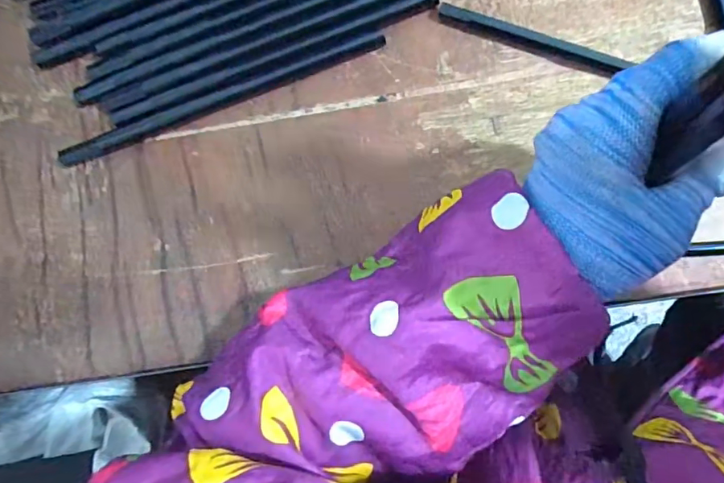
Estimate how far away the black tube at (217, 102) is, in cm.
32.9
